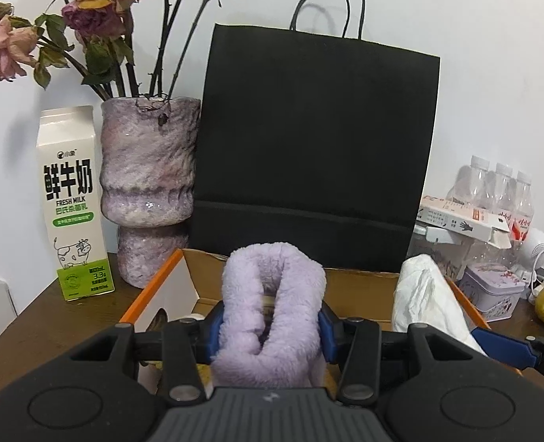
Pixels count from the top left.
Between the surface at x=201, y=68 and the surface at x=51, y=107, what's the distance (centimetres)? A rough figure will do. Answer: ~28 cm
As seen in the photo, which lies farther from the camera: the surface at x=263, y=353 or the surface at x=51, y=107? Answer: The surface at x=51, y=107
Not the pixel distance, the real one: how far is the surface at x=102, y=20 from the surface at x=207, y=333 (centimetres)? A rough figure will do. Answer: ~26 cm
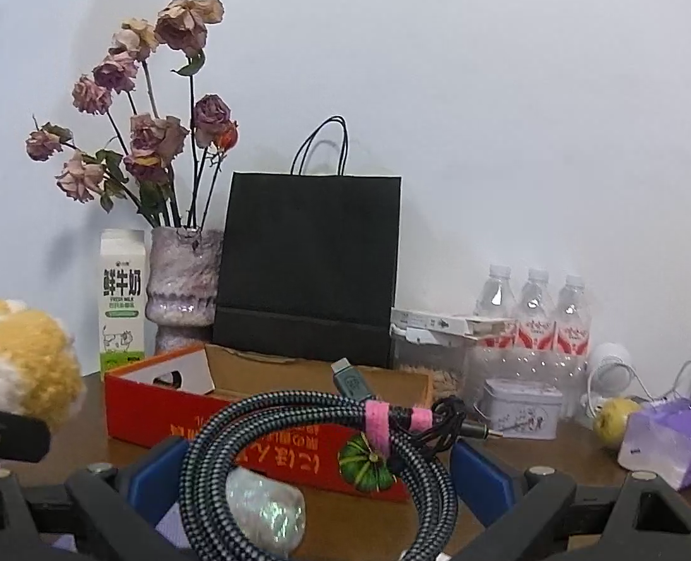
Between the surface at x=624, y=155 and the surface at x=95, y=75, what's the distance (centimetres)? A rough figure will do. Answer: ~81 cm
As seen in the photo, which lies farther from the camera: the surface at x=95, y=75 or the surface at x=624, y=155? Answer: The surface at x=624, y=155
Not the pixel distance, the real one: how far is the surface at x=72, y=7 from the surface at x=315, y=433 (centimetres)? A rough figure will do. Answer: ~109 cm
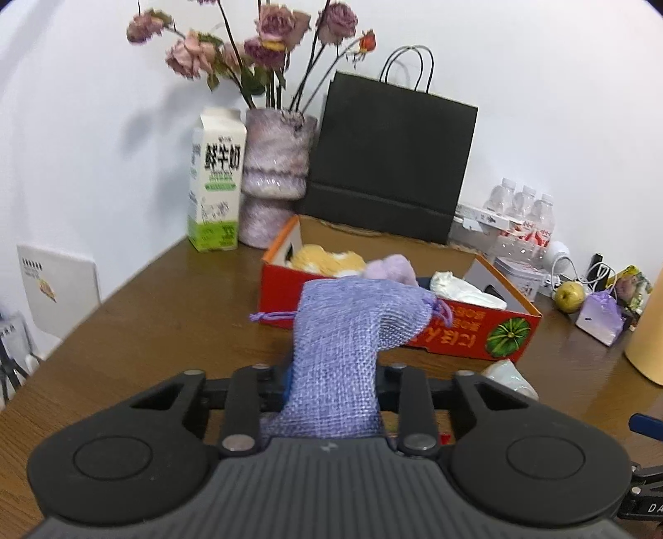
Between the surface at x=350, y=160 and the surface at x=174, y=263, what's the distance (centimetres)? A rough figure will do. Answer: ~32 cm
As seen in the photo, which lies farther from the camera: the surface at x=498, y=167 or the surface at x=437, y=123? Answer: The surface at x=498, y=167
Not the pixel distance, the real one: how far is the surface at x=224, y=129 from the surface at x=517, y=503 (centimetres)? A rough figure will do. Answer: ~50 cm
